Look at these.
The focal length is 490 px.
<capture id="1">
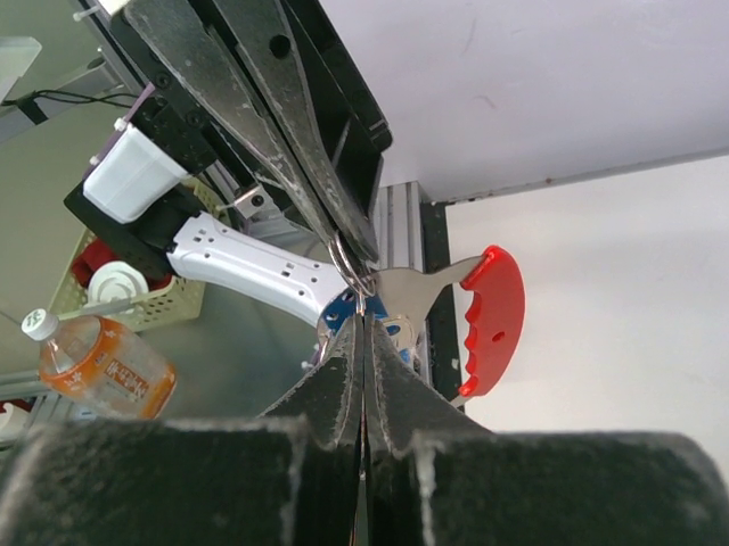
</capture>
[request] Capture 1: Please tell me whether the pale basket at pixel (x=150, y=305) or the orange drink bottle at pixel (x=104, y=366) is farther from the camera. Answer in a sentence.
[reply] Out of the pale basket at pixel (x=150, y=305) and the orange drink bottle at pixel (x=104, y=366), the one further from the camera is the pale basket.
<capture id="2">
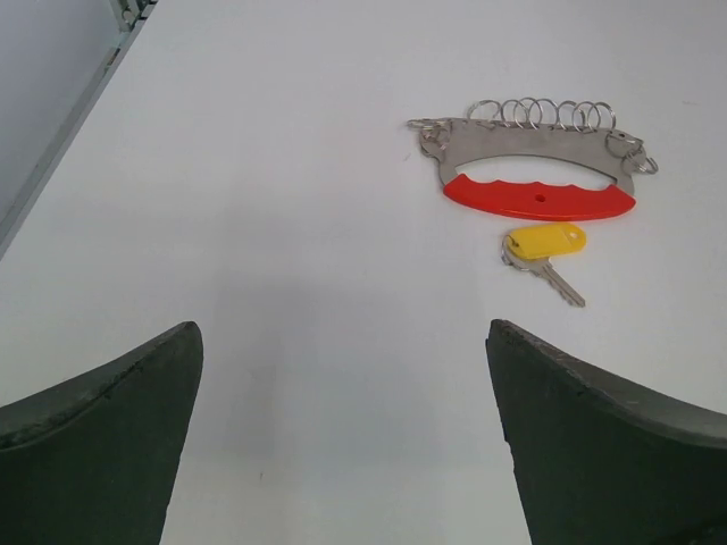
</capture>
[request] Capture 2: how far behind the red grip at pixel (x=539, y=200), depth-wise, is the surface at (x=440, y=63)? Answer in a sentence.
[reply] The surface at (x=440, y=63) is more remote from the camera than the red grip at pixel (x=539, y=200) by 3.3 in.
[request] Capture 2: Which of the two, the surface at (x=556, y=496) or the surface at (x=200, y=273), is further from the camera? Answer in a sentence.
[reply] Of the surface at (x=556, y=496) and the surface at (x=200, y=273), the more distant from the viewpoint is the surface at (x=200, y=273).
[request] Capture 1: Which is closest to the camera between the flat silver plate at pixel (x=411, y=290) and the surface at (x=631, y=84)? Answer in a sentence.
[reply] Of the two, the flat silver plate at pixel (x=411, y=290) and the surface at (x=631, y=84), the one nearest the camera is the flat silver plate at pixel (x=411, y=290).
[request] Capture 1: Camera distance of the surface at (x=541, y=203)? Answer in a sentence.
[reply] Relative to the camera, the surface at (x=541, y=203) sits at a depth of 26.7 in.
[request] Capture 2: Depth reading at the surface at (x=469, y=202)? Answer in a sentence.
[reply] Relative to the camera, the surface at (x=469, y=202) sits at a depth of 12.1 in.
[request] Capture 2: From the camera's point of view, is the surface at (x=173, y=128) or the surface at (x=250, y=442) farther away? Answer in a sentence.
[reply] Of the surface at (x=250, y=442) and the surface at (x=173, y=128), the camera is farther from the surface at (x=173, y=128).
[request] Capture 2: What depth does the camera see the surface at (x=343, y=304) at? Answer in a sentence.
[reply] The distance between the lens and the surface at (x=343, y=304) is 10.5 in.
